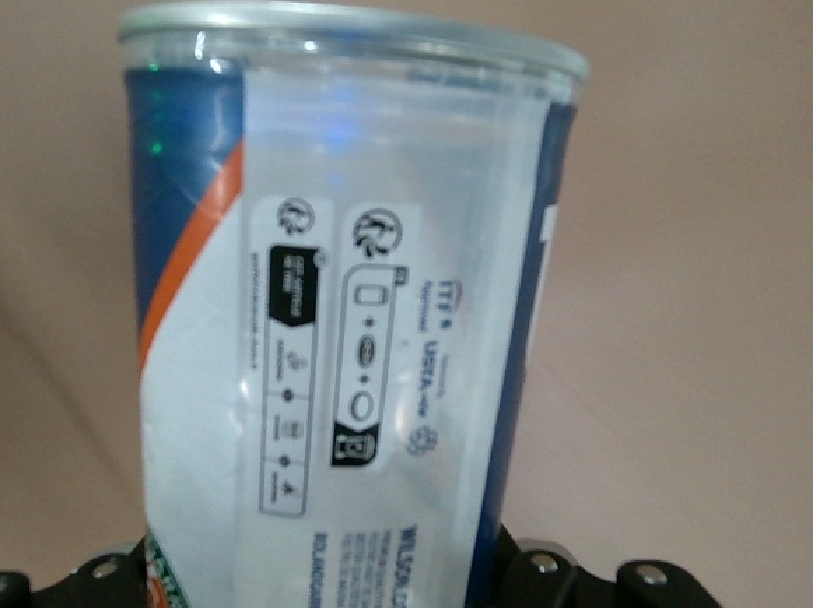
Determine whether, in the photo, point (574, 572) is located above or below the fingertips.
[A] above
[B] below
[B] below
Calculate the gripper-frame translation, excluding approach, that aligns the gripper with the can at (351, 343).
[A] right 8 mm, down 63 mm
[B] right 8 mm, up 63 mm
[B] right 8 mm, up 63 mm
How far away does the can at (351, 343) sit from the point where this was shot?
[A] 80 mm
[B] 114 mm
[A] 80 mm
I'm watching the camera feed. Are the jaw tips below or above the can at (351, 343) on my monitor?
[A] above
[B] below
[B] below
